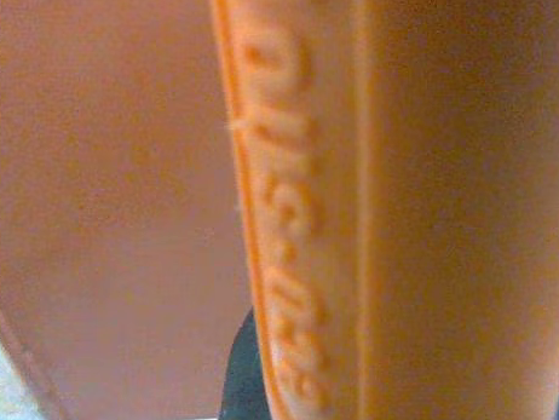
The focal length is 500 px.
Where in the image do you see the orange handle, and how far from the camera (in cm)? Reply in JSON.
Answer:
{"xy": [432, 183], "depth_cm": 5.0}

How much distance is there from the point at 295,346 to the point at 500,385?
2.6 centimetres

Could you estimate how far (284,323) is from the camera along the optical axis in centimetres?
6.7

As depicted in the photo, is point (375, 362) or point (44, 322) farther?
point (44, 322)

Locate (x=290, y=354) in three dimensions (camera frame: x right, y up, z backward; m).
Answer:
(0.002, -0.020, -0.068)

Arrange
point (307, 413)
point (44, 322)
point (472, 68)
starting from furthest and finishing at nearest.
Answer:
1. point (44, 322)
2. point (307, 413)
3. point (472, 68)

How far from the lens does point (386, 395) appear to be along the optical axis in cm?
6.2

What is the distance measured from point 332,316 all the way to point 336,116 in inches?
1.00

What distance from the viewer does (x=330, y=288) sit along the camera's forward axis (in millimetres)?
60

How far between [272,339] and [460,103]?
0.042m

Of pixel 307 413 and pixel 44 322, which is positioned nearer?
pixel 307 413

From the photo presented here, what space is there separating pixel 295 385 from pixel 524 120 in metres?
0.046

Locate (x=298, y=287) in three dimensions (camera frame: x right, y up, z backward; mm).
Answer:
(2, -10, -63)

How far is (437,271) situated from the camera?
5.4 cm

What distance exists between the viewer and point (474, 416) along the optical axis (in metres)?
0.061

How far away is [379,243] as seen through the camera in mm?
55

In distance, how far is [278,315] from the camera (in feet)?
0.221

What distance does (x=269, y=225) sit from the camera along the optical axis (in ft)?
0.206
